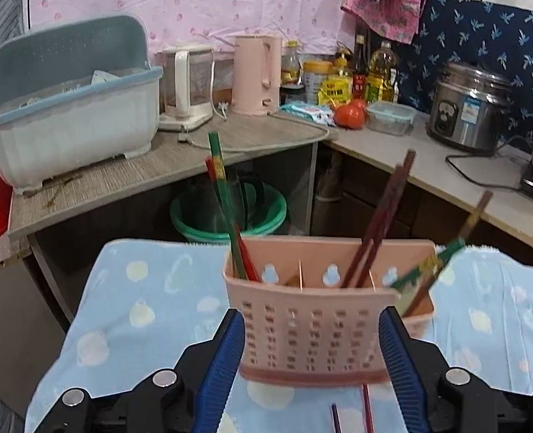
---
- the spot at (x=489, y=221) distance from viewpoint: 56 cm.
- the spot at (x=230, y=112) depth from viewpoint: 100 cm.
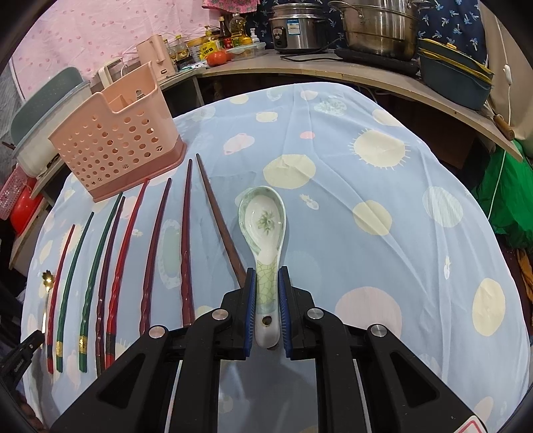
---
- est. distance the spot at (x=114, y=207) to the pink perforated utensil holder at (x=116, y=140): 9 cm.
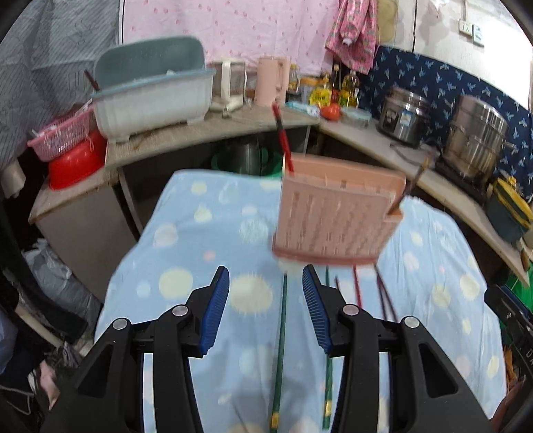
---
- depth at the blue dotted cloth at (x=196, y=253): 32 cm.
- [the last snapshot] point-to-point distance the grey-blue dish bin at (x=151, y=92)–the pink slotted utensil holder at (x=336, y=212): 57 cm.
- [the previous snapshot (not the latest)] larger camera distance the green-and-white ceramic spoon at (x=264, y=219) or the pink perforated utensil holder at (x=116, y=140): The pink perforated utensil holder.
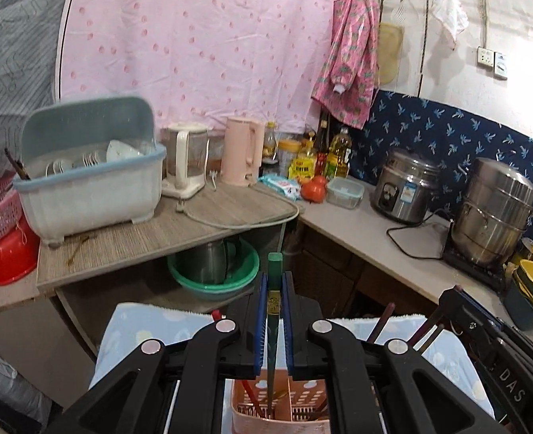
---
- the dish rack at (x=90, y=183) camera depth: 43 cm.
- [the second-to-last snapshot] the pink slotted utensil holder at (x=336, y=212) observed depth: 26 cm.
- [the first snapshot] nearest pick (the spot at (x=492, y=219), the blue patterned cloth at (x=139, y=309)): The blue patterned cloth at (x=139, y=309).
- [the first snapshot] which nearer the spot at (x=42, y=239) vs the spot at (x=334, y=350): The spot at (x=334, y=350).
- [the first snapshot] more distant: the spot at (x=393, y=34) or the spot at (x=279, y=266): The spot at (x=393, y=34).
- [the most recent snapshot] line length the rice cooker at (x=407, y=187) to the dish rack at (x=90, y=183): 98 cm.
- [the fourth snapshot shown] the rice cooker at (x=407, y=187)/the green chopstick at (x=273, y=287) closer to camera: The green chopstick.
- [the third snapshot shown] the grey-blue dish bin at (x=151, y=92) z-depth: 46 cm.
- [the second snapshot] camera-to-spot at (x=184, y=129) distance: 31 cm.
